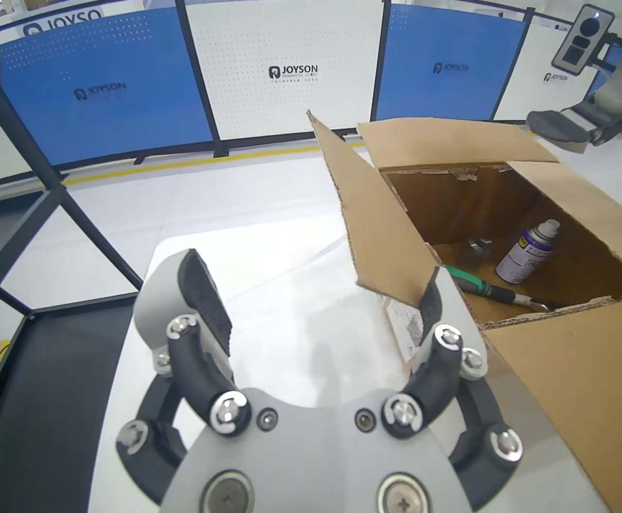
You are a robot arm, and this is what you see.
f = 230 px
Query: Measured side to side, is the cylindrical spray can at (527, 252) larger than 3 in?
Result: no
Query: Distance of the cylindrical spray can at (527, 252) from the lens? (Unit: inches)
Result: 12.4
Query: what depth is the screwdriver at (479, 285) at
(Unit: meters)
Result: 0.343
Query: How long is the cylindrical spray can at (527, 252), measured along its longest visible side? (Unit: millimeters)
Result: 113
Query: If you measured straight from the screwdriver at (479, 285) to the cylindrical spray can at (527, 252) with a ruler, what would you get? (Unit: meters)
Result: 0.079
